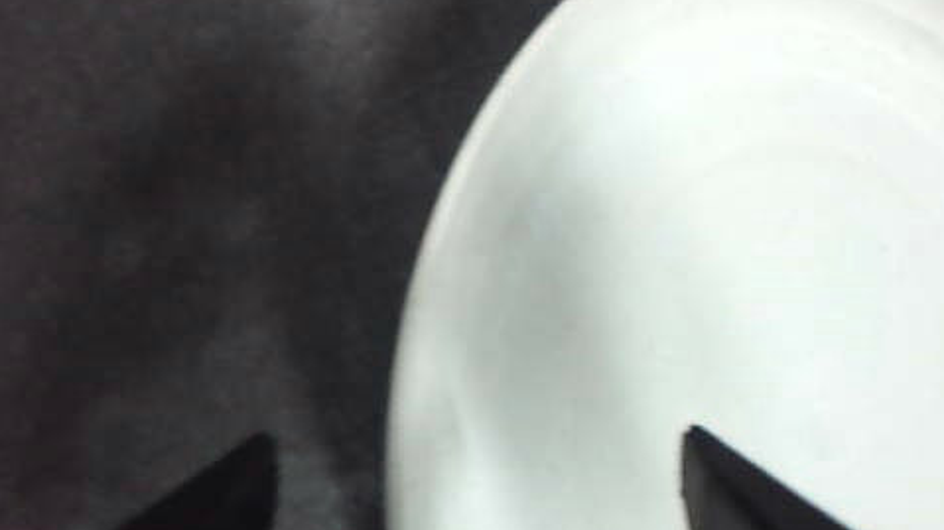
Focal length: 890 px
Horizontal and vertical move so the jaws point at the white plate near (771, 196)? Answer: 0.062 meters right and 0.012 meters up to line up with the white plate.
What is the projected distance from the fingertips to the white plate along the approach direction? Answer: That'd be 0.083 meters.
